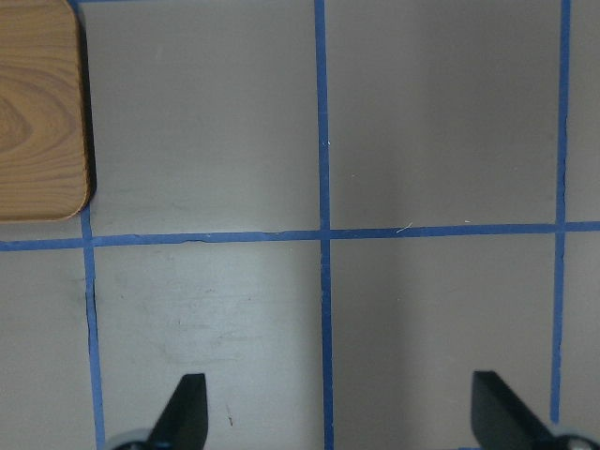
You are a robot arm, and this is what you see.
What is the depth value of pixel (516,20)?
about 425 mm
In this image, is pixel (234,196) over 800 mm away from the camera? Answer yes or no.
no
Tell me the distance between the camera and pixel (450,48).
about 427 mm
Camera distance of pixel (254,191)?
about 437 mm
From where this photo was taken, how far away is pixel (512,75)?
about 430 mm
Could you estimate how far pixel (324,371) is from the camera?
about 453 mm
Estimate the camera's range to pixel (434,212).
about 440 mm
